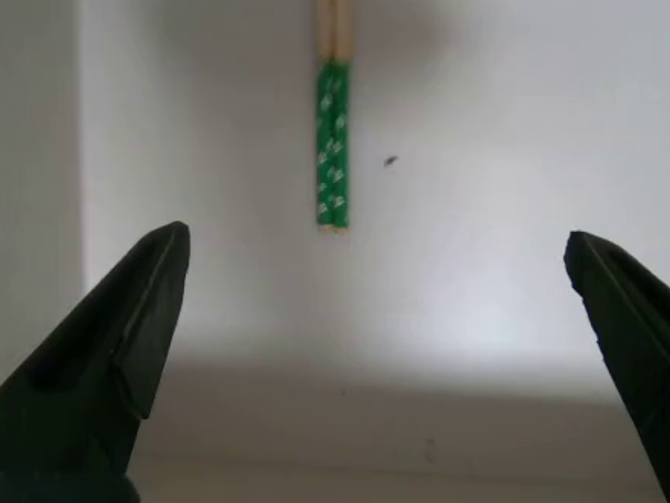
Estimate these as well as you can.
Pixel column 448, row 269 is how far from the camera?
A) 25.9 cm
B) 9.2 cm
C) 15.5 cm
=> A)
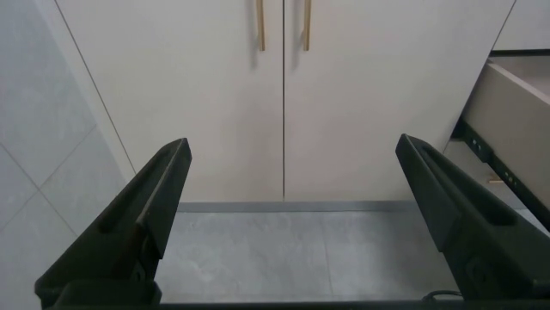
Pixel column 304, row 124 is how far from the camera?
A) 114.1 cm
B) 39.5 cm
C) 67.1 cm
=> C)
